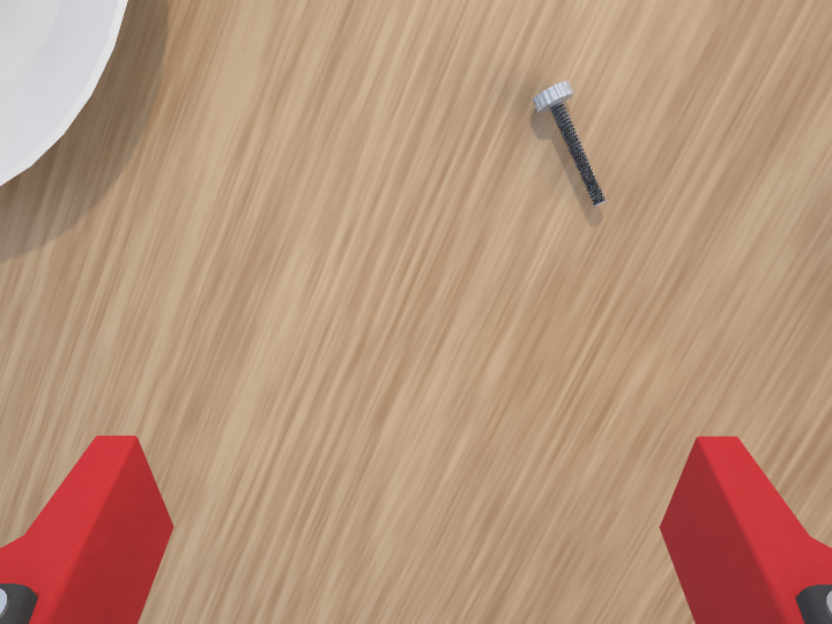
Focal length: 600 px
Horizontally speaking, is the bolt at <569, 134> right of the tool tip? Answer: yes
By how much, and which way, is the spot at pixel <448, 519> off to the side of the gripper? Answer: Probably 12 millimetres right.
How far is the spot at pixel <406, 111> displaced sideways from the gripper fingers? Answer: It comes to 4 millimetres left.
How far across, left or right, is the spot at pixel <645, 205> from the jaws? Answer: For the spot at pixel <645, 205>: 73 millimetres right.
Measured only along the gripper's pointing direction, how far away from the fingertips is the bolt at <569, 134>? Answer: The bolt at <569, 134>: 122 millimetres.
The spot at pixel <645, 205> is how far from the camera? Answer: I'd say 190 millimetres.
